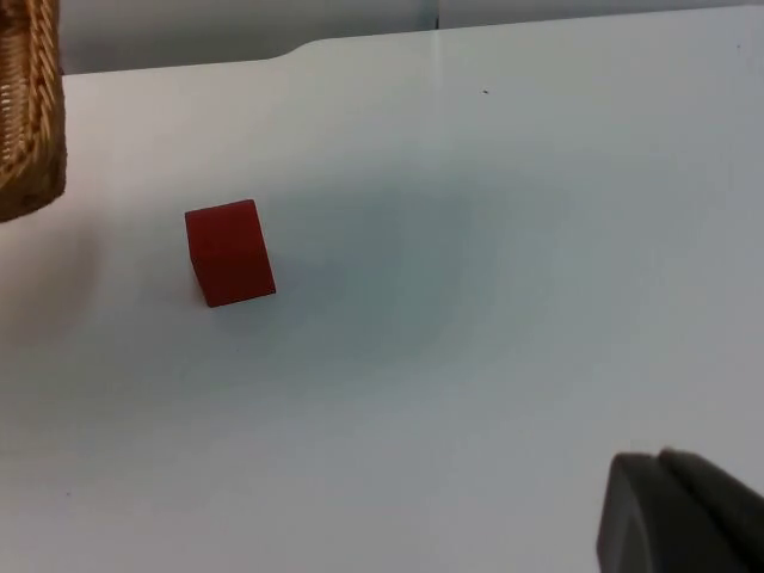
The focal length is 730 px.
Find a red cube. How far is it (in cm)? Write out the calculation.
Location: (227, 244)
Endpoints: (217, 206), (239, 300)
Size in the image = sqrt((239 - 217)**2 + (300 - 206)**2) = 97 px
True size ~ 6.7 cm
Depth = focal length * true size / size in the image = 730 * 6.7 / 97 = 50.4 cm
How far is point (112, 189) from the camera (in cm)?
60.6
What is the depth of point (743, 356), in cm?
45.8
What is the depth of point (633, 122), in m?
0.63
